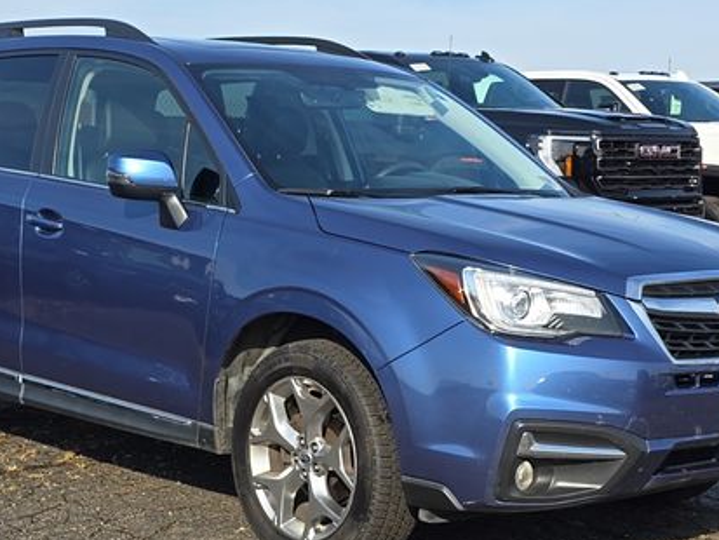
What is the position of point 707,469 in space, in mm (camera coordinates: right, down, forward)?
(1112, 637, 4989)

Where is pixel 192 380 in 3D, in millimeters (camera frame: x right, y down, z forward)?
(-596, 394, 5537)

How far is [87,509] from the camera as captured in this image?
5998 millimetres

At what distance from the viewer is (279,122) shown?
5.90m

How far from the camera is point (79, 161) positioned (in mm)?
6215

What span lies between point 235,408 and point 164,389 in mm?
388

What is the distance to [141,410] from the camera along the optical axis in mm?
5769

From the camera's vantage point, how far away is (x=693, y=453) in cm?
495

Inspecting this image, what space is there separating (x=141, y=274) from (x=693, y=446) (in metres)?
2.08

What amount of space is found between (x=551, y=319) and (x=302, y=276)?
87 centimetres

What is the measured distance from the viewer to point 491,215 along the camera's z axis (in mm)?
5381

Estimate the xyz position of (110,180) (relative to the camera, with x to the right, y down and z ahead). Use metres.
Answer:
(-0.90, -0.32, 5.61)

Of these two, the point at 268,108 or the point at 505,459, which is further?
the point at 268,108

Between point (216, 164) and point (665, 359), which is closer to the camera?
point (665, 359)

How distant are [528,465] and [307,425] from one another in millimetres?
806

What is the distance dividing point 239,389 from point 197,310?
0.31 m

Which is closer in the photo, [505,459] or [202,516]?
[505,459]

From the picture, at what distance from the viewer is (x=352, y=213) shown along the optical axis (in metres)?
5.21

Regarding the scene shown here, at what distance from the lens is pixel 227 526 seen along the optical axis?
571 centimetres

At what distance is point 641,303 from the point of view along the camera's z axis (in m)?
4.84

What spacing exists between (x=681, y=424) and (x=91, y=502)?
246 centimetres
